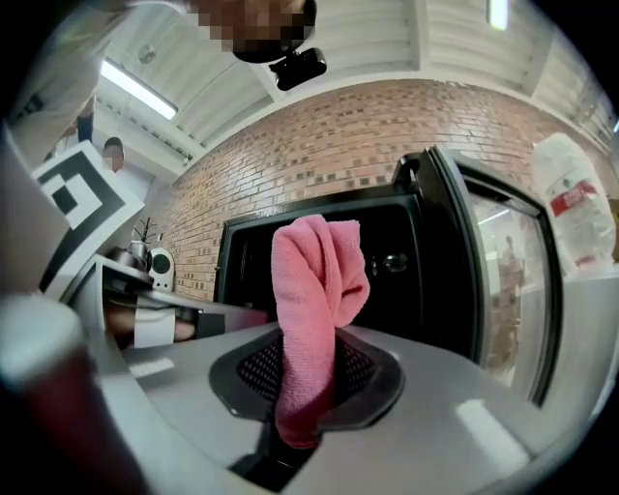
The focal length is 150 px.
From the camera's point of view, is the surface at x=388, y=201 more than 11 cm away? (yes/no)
yes
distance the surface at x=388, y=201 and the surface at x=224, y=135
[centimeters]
I get 213 cm.
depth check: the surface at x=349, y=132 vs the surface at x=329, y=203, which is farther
It's the surface at x=349, y=132.
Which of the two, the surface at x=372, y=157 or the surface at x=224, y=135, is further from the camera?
The surface at x=224, y=135, by depth.
